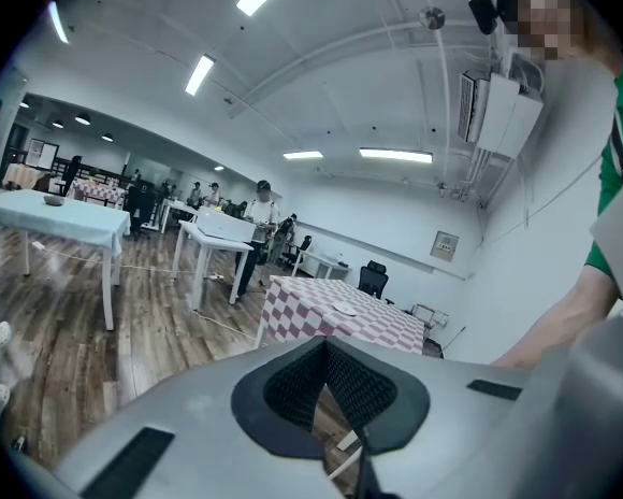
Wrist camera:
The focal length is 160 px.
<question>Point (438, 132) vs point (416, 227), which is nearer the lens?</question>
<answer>point (438, 132)</answer>
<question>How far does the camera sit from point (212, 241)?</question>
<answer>1.41 m</answer>
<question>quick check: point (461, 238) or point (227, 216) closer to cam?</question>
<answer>point (227, 216)</answer>
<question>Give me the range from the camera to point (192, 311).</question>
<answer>1.38 m</answer>
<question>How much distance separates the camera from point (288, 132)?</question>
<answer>3.53 m</answer>
